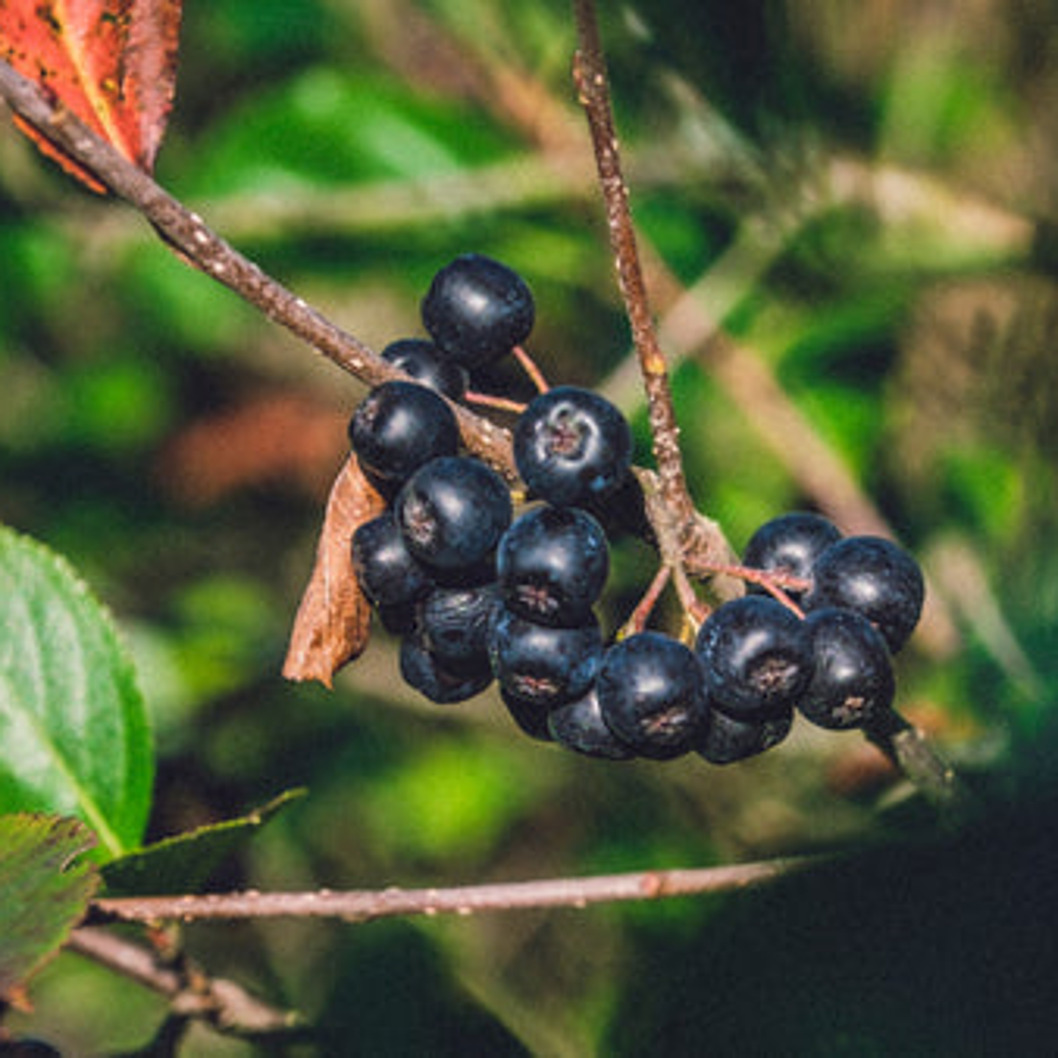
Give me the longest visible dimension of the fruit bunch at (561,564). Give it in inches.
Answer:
Maybe 1.9 in.
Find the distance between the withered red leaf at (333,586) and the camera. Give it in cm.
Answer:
Close to 14.9 cm.
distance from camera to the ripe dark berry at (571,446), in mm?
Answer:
The camera is 134 mm from the ripe dark berry at (571,446).
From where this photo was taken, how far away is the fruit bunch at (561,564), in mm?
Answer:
It's 135 mm away.
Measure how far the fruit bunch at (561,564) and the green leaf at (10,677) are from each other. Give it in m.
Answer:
Looks like 0.072 m.
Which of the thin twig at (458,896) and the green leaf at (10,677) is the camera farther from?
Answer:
The green leaf is more distant.
